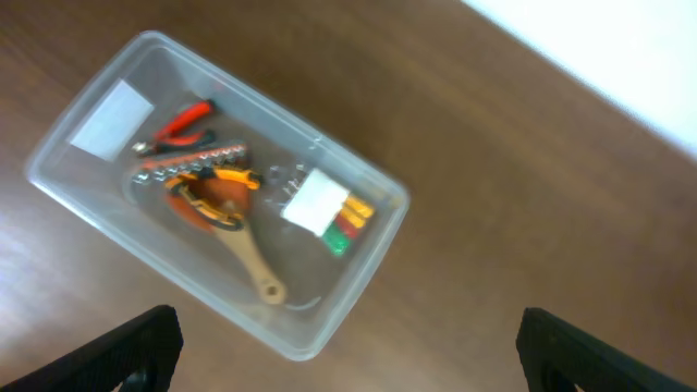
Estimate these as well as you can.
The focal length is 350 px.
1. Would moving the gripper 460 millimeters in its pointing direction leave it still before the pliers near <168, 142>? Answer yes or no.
No.
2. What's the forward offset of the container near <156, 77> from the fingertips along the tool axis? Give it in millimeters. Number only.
339
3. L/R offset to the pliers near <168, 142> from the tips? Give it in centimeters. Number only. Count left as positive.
20.9
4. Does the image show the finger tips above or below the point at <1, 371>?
Above.
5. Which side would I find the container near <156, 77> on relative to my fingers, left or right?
left
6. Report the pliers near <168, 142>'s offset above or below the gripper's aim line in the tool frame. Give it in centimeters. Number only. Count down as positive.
4.4
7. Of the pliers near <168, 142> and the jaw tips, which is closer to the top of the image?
The pliers near <168, 142>.
